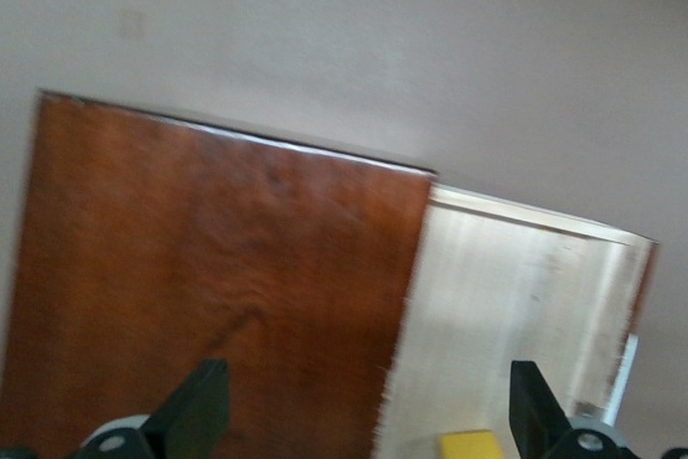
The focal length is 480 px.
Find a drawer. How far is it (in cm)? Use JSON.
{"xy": [521, 297], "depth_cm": 42.5}
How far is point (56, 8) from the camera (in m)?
0.490
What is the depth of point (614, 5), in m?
0.519
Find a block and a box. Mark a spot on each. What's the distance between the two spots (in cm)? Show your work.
Block: pixel (474, 455), depth ≈ 40.7 cm
Box: pixel (197, 284), depth ≈ 31.5 cm
Gap across the image ≈ 25.6 cm
Depth gap = 40.7 − 31.5 = 9.2 cm
Total distance = √(gap across the image² + depth gap²) = √(25.6² + 9.2²) = 27.2 cm
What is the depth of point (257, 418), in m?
0.328
